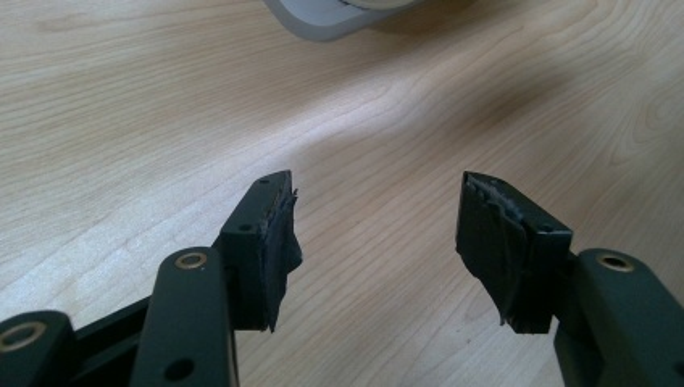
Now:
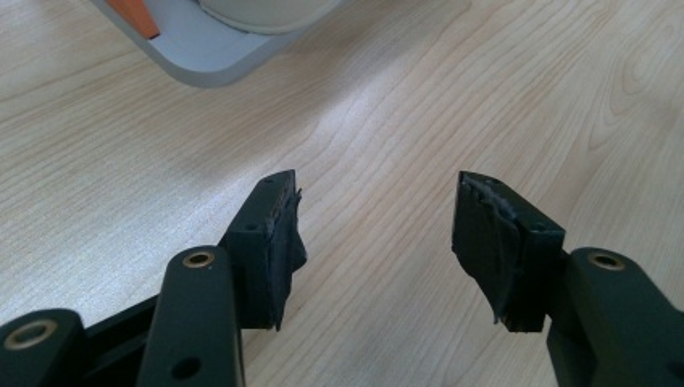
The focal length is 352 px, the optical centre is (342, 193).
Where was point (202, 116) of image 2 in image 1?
[301, 60]
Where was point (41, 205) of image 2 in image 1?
[175, 94]
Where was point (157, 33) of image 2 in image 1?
out of view
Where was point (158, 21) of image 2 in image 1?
out of view
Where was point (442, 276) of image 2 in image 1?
hidden
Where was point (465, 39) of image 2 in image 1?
[515, 52]
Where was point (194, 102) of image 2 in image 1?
[297, 48]
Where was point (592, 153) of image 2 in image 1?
[613, 168]
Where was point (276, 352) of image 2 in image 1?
[336, 251]
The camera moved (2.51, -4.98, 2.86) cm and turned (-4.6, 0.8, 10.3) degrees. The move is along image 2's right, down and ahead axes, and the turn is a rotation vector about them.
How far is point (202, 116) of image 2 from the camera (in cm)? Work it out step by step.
In image 1: (301, 60)
Lens distortion: small
Corrected for the turn = (301, 60) rotated by (4.6, -0.8, -10.3) degrees = (268, 37)
Parallax in y = 37 − 116 = -79 px
Pixels from centre = 37 − 193 = -156 px
Depth = (focal length × move down − pixels from centre × move ahead) ÷ parallax = (352 × (-4.98) − (-156) × 2.86) ÷ (-79) = (-1752.96 − (-446.16)) ÷ (-79) = -1306.8 ÷ (-79) = 16.5 cm
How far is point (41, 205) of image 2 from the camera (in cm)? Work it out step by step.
In image 1: (175, 94)
Lens distortion: small
Corrected for the turn = (175, 94) rotated by (4.6, -0.8, -10.3) degrees = (147, 95)
Parallax in y = 95 − 205 = -110 px
Pixels from centre = 95 − 193 = -98 px
Depth = (focal length × move down − pixels from centre × move ahead) ÷ parallax = (352 × (-4.98) − (-98) × 2.86) ÷ (-110) = (-1752.96 − (-280.28)) ÷ (-110) = -1472.68 ÷ (-110) = 13.4 cm
